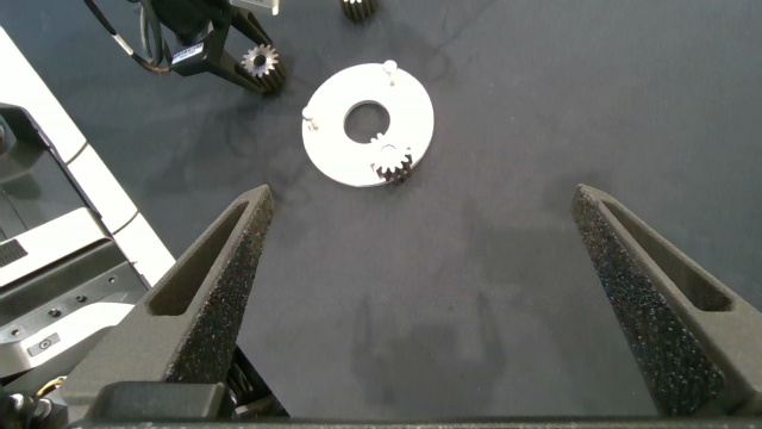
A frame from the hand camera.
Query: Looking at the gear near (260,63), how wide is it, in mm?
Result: 31 mm
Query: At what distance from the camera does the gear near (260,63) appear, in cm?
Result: 41 cm
